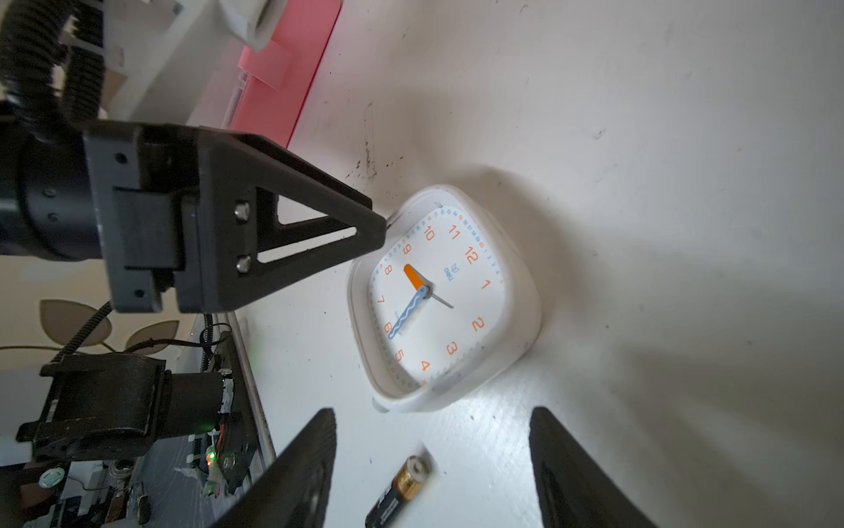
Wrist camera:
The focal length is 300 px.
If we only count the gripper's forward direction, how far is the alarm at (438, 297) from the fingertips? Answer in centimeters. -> 6.4
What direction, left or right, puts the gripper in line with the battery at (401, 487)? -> left
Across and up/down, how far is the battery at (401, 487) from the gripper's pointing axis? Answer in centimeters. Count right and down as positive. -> -1.4, 8.4
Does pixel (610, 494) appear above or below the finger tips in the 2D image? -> below
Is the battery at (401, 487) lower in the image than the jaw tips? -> yes
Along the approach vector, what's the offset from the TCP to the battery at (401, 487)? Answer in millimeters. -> 28
